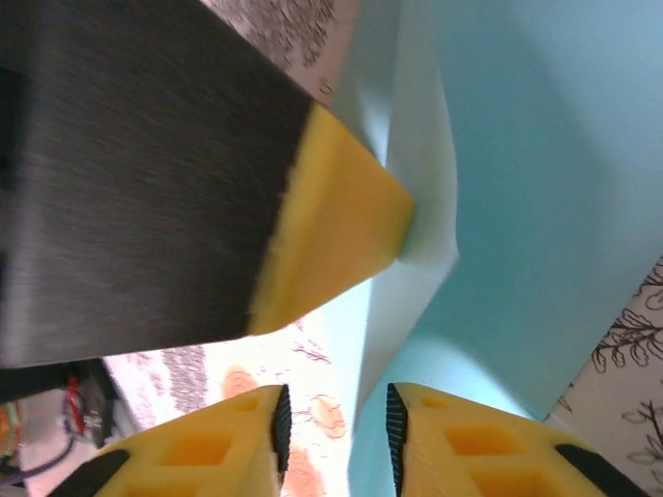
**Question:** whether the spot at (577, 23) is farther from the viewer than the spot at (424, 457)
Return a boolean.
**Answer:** True

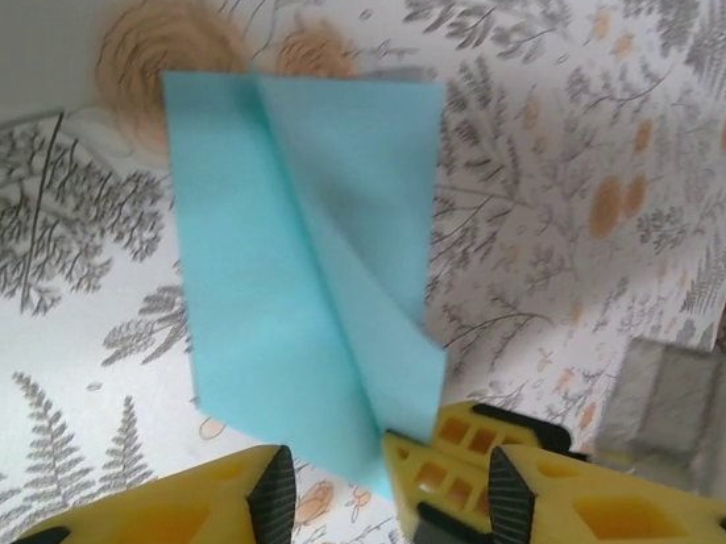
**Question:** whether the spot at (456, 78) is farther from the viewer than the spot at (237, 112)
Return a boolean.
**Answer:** True

